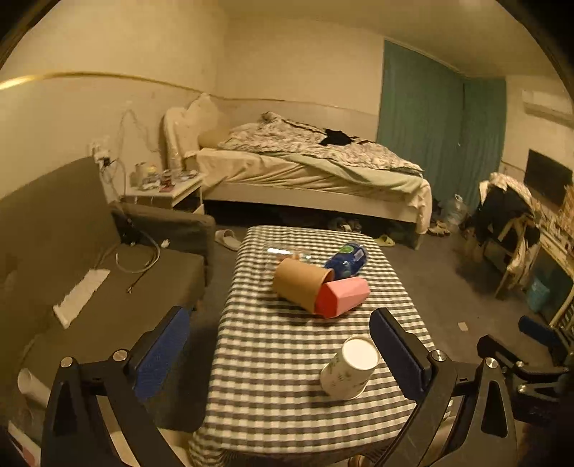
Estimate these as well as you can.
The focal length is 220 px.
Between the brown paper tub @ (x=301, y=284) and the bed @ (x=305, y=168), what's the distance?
124.9cm.

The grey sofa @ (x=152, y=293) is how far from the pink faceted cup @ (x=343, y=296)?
61.6cm.

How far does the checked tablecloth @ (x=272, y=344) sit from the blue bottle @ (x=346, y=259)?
22.9cm.

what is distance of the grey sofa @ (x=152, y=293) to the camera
64.8cm.

